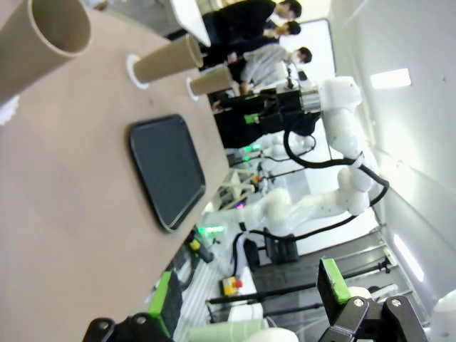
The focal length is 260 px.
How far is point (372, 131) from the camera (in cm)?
381.0
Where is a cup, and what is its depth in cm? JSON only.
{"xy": [179, 56], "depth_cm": 55.1}
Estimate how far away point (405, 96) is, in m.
2.482
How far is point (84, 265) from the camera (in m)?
0.321
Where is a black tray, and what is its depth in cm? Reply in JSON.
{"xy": [164, 153], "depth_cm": 64.4}
